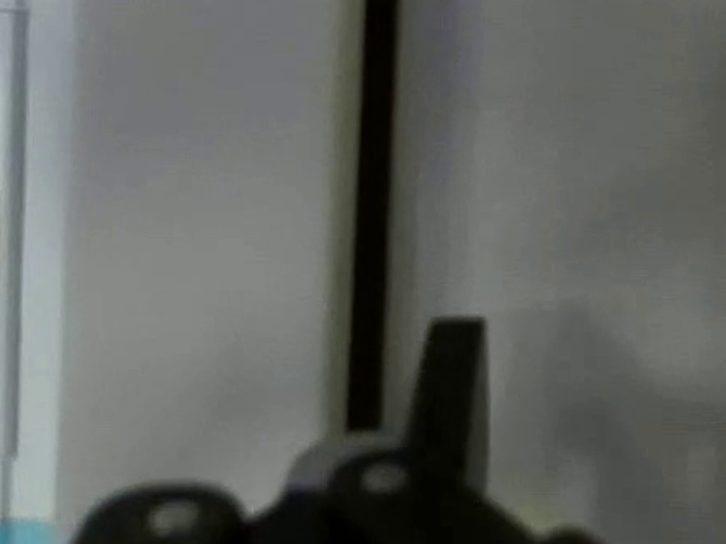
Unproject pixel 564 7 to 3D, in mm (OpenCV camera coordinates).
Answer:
(27, -35, 157)

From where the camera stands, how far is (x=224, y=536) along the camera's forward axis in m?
0.113

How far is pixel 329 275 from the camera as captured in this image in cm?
15.9

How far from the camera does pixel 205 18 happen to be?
160mm

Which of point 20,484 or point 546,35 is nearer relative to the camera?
point 546,35

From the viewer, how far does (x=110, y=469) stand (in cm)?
16.4

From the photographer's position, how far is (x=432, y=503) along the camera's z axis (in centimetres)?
11.4

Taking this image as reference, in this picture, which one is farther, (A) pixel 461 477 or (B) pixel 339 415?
(B) pixel 339 415

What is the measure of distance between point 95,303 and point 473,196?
51mm

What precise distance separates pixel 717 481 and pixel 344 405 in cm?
5.1

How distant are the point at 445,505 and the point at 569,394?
0.168 feet

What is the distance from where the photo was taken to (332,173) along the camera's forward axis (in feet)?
0.520

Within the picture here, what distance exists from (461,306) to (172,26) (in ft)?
0.171

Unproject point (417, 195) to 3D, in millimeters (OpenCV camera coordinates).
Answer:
(8, -10, 161)

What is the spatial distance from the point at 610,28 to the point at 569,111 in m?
0.013

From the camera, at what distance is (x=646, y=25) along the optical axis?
15.6cm

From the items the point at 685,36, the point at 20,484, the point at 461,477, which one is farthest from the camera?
the point at 20,484

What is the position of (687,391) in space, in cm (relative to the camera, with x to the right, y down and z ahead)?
(4.4, 1.6, 15.9)

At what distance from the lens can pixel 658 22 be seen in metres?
0.156

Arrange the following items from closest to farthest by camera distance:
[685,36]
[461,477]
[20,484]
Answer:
[461,477] < [685,36] < [20,484]

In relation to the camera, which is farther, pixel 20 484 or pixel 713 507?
pixel 20 484

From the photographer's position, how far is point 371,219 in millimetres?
162

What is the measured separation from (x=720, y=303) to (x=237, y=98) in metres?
0.069
